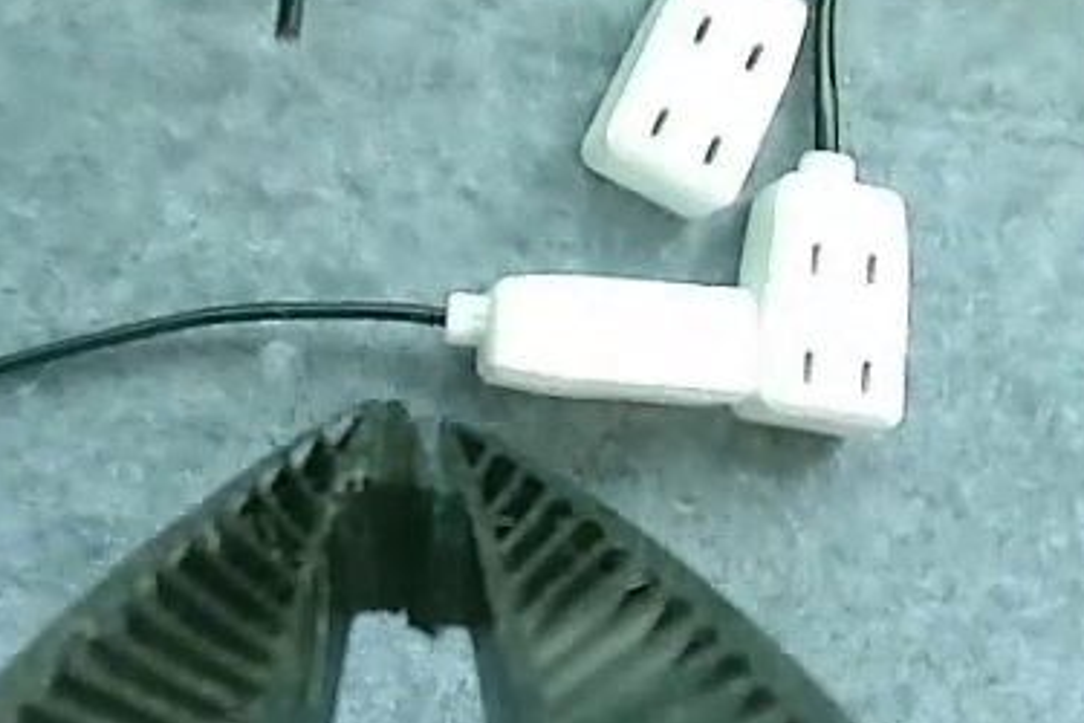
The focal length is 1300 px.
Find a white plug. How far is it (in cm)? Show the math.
Position in the image: (689, 105)
Endpoints: (635, 40), (772, 109)
Span in the image = sqrt((772 - 635)^2 + (109 - 40)^2) = 153 px
Physical span: about 3.1 cm
Distance = focal length * physical span / span in the image = 1300 * 3.1 / 153 = 26.3 cm
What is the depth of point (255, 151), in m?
0.26
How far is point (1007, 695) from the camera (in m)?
0.26
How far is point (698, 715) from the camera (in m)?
0.08
